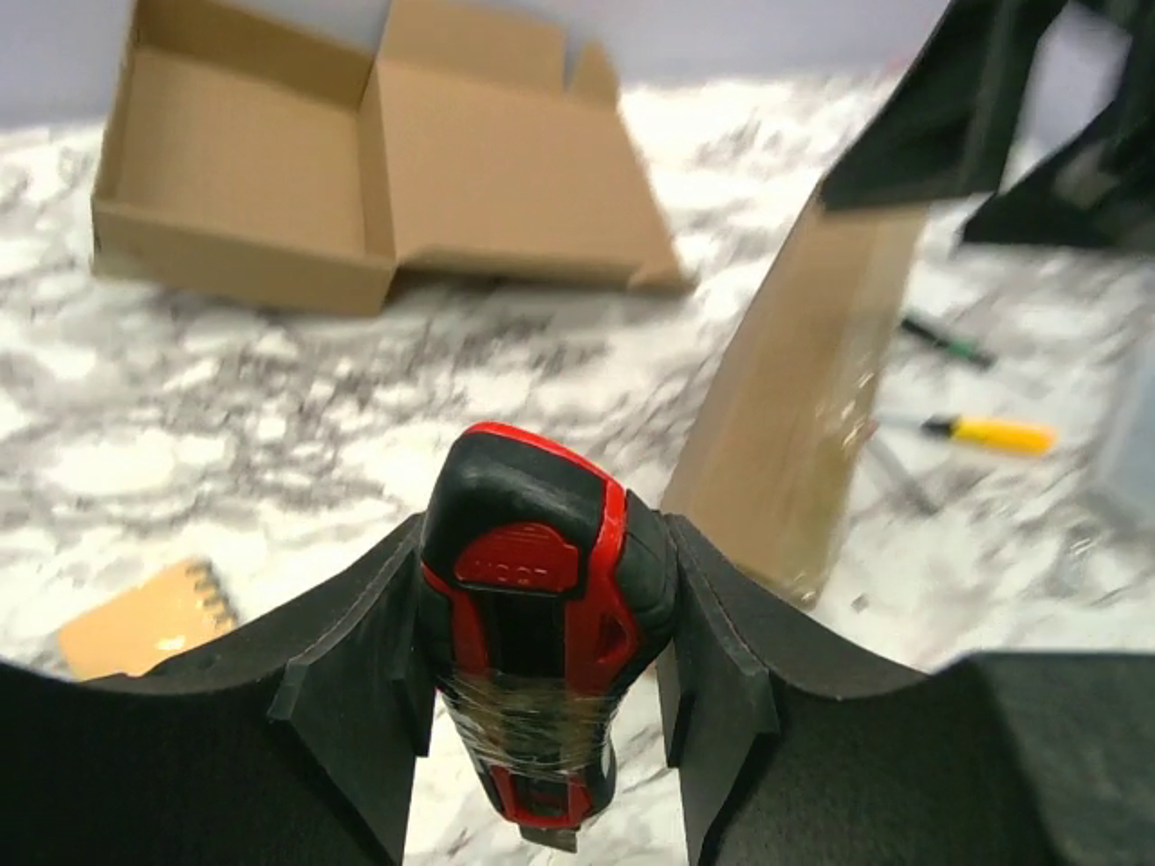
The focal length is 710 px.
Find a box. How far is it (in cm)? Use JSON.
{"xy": [286, 166], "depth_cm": 57.8}
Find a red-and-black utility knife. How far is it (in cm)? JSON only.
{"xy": [547, 563], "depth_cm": 10.2}
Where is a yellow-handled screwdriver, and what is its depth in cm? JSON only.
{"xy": [1016, 437], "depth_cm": 54.8}
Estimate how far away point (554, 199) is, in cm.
59.8
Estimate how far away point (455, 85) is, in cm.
63.9
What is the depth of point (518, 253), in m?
0.517
